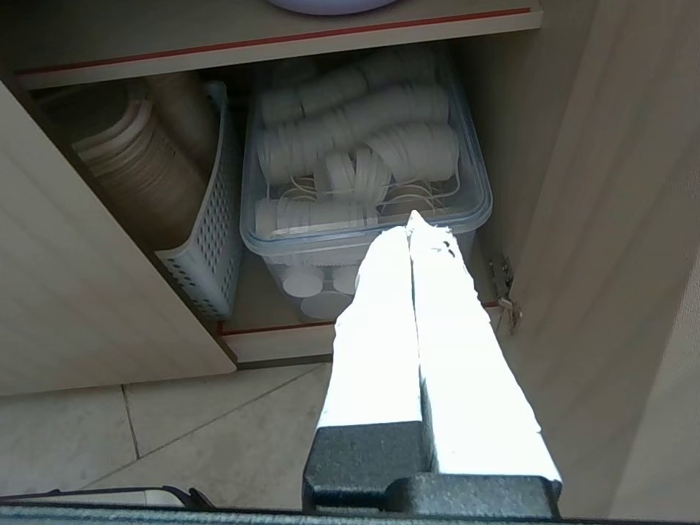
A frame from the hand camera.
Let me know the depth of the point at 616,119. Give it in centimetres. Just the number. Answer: 31.0
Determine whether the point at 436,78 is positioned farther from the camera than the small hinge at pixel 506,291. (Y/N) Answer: Y
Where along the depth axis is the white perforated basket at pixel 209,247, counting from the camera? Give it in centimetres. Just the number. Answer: 67.2
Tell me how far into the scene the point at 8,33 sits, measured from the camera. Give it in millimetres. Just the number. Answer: 480
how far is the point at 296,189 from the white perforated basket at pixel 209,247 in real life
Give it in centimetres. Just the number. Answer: 14.8
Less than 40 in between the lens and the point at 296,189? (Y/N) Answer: Y
